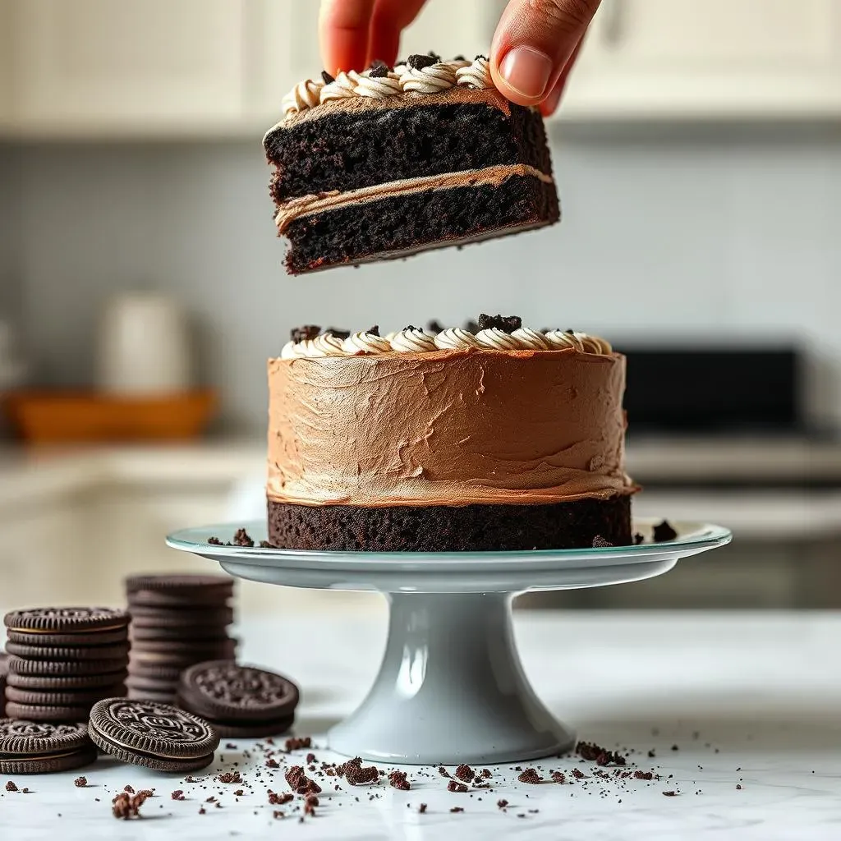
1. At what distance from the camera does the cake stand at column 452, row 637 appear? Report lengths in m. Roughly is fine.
0.82 meters.
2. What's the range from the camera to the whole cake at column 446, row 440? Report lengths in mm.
I'd estimate 811 millimeters.
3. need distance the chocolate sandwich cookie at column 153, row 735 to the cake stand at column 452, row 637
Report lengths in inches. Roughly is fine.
Estimated: 6 inches.
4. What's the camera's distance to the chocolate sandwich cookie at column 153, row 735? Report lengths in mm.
Roughly 752 millimeters.
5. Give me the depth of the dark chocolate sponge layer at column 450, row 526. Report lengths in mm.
I'd estimate 805 millimeters.
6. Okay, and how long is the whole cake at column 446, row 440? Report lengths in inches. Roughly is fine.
It measures roughly 6 inches.
